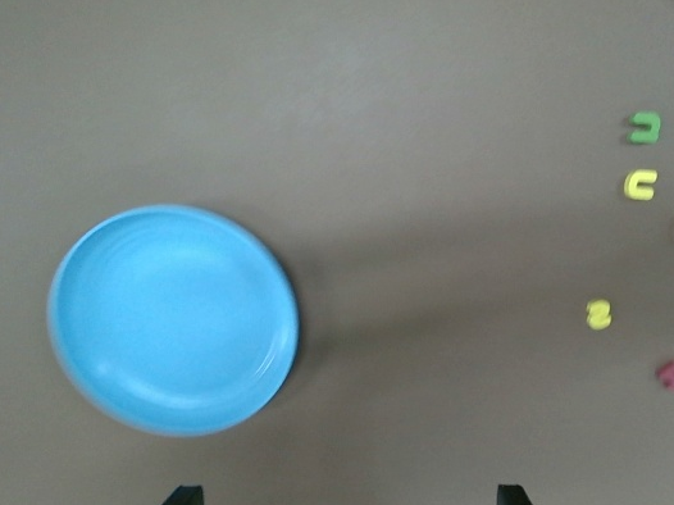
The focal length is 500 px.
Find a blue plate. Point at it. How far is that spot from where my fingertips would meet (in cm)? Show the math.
Where the fingertips would meet: pixel (352, 495), depth: about 16.4 cm
Blue plate: pixel (172, 314), depth: about 42.2 cm
Ahead = object depth - fingertip depth = 42.2 - 16.4 = 25.8 cm
Right of the fingertips: about -17.0 cm
Down from the fingertips: about -5.7 cm
Total distance = sqrt(ahead^2 + right^2 + down^2) = sqrt(25.8^2 + (-17.0)^2 + (-5.7)^2) = 31.4 cm
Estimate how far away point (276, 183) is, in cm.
40.7
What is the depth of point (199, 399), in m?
0.441
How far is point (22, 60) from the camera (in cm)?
36.8
